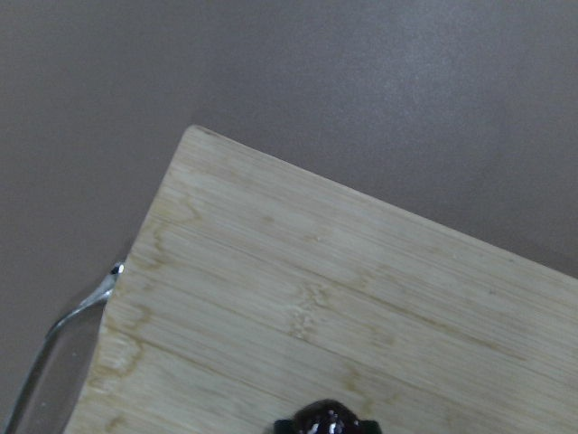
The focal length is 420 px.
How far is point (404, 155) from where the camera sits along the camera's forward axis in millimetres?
192

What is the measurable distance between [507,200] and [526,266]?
34mm

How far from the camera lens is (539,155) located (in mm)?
196

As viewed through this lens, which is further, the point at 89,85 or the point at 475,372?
the point at 89,85

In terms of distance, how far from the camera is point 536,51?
20.4cm

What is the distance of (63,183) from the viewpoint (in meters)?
0.182

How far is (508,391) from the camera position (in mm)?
165

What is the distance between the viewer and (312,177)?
0.568 feet

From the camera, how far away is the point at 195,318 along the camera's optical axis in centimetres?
16.2

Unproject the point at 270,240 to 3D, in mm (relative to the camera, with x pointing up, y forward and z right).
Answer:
(-10, 168, -8)

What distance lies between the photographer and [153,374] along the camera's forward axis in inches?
6.24

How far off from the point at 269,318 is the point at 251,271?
2.0cm

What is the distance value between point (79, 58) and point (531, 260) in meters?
0.218

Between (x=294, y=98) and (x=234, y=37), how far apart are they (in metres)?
0.041

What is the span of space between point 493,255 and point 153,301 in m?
0.139

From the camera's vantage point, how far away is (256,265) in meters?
0.166

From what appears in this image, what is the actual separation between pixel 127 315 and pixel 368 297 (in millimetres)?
94

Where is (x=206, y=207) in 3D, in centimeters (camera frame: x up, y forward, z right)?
(0.3, 16.8, -3.4)

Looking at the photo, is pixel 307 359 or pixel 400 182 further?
pixel 400 182

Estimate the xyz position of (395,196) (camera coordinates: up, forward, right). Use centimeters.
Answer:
(0.9, 18.9, 4.7)

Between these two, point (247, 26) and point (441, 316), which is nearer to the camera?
point (441, 316)
